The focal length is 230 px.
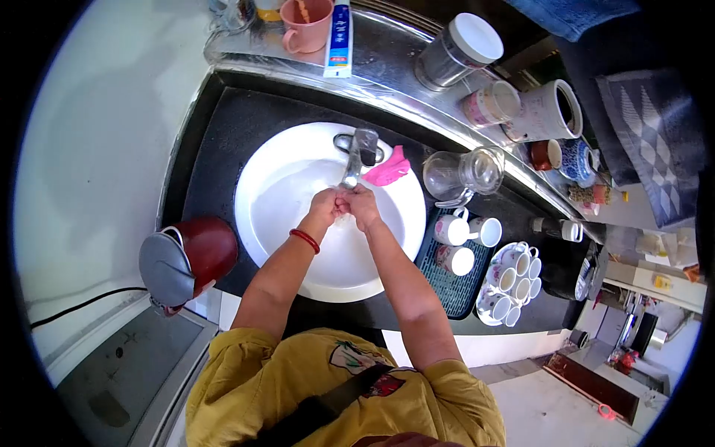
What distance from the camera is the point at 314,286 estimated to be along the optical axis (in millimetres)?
559

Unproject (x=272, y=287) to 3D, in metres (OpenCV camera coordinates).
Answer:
(-0.149, 0.103, 0.343)

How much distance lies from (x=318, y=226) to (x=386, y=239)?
142 mm

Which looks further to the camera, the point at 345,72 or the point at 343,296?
the point at 343,296

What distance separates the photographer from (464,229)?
1.729 feet

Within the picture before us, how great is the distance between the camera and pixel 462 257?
0.522 metres

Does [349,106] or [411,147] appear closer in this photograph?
[349,106]

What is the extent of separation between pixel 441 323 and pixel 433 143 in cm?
43.0

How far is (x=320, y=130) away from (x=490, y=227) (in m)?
0.500

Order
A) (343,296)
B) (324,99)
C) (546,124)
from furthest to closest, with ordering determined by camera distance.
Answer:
(343,296) → (324,99) → (546,124)

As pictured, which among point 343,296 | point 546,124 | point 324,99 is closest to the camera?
point 546,124

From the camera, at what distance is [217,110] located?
1.475 ft

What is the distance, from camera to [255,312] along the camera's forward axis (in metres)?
0.300

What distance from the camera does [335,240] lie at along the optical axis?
25.05 inches

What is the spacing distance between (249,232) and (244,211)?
0.051 m

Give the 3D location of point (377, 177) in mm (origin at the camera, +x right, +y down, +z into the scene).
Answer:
(32, -114, 546)

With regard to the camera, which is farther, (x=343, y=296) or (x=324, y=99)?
(x=343, y=296)

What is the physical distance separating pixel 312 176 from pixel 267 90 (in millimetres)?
278

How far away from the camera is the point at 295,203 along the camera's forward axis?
2.084ft

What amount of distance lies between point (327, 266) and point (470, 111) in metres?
0.517

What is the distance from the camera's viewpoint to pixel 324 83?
421mm

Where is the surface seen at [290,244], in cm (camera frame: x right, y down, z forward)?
(-13.9, 3.9, 41.6)

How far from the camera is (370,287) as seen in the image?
0.573 m
